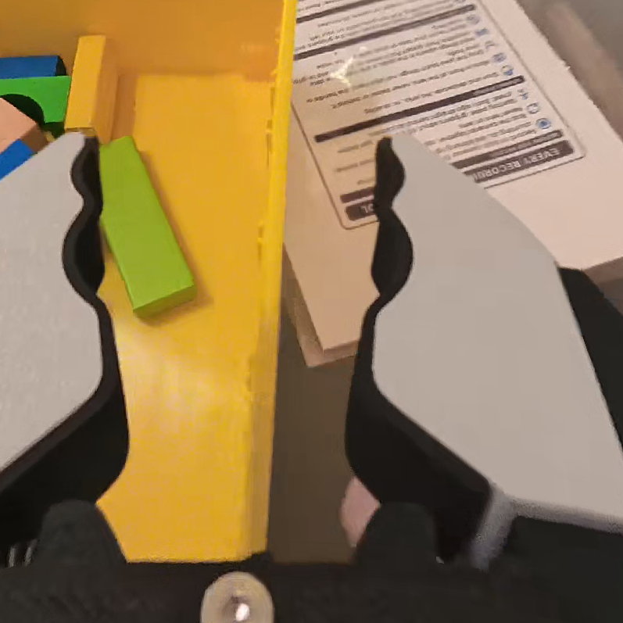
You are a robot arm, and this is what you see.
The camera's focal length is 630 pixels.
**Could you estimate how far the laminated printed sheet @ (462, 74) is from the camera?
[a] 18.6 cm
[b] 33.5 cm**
b

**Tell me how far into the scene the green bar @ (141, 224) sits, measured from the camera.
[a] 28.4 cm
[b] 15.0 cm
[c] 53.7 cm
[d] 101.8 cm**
a

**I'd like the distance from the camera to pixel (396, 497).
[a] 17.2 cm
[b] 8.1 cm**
b

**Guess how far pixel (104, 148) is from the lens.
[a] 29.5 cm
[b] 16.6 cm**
a

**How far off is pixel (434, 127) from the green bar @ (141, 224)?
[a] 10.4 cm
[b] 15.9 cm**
b

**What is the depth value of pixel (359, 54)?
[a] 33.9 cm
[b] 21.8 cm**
a

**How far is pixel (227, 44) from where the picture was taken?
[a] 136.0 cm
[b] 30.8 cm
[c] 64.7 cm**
b

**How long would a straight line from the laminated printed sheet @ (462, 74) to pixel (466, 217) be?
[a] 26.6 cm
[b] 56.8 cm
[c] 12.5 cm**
a

